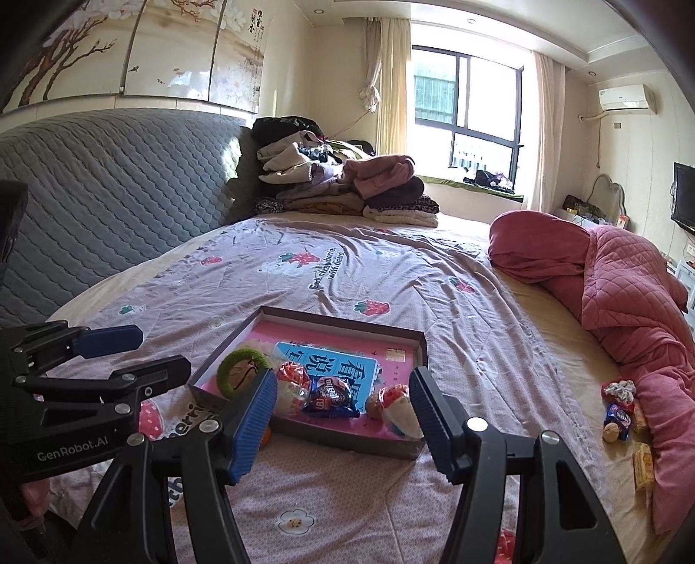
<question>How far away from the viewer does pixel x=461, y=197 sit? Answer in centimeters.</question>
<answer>253.5</answer>
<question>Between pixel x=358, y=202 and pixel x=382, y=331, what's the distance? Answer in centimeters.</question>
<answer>103.5</answer>
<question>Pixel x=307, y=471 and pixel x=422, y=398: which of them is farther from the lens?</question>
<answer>pixel x=307, y=471</answer>
